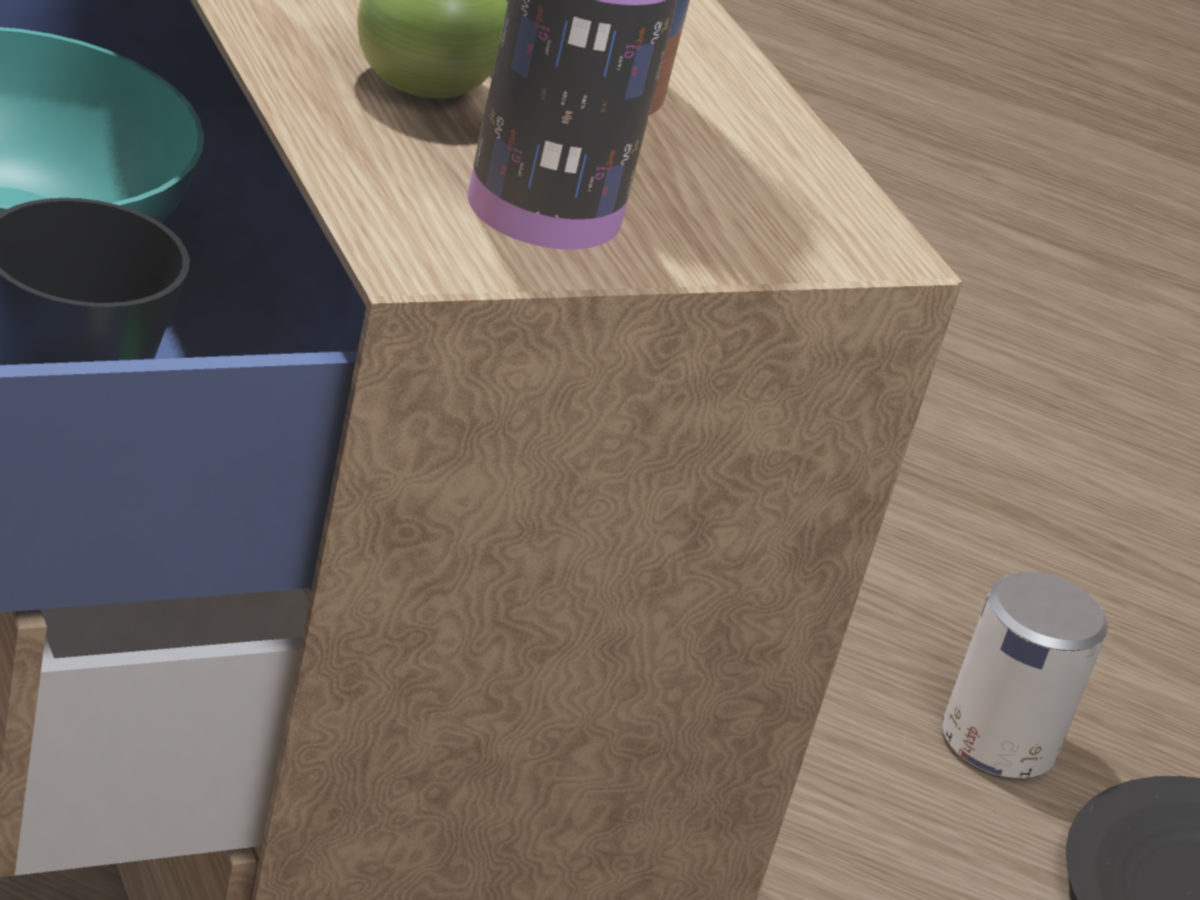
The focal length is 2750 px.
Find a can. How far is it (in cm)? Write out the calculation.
Pixel: (1024, 675)
Edge pixels: (989, 773), (1060, 578)
Apparent size = sqrt((1060 - 989)^2 + (773 - 578)^2) = 208 px
True size: about 12.6 cm
Distance from the camera = focal length * true size / apparent size = 2750 * 12.6 / 208 = 166.6 cm
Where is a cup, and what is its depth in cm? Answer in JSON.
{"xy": [85, 270], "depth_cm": 127.2}
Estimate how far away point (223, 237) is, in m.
1.406
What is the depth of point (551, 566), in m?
1.221
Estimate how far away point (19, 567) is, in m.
1.120
